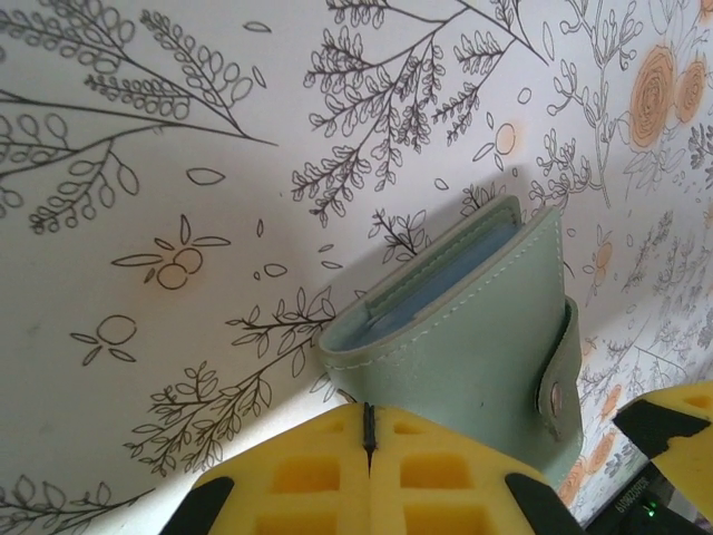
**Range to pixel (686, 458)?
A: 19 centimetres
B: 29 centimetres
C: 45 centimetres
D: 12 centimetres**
D

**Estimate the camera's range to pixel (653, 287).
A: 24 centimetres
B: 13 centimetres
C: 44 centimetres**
A

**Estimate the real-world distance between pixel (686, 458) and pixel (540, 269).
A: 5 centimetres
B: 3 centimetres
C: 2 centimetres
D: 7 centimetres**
D

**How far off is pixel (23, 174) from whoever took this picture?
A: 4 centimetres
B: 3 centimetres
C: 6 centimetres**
C

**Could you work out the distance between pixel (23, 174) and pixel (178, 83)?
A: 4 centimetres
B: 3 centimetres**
B

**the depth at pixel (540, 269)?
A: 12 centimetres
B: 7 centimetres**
A

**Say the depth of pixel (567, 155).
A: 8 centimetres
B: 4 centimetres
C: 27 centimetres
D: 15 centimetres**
D

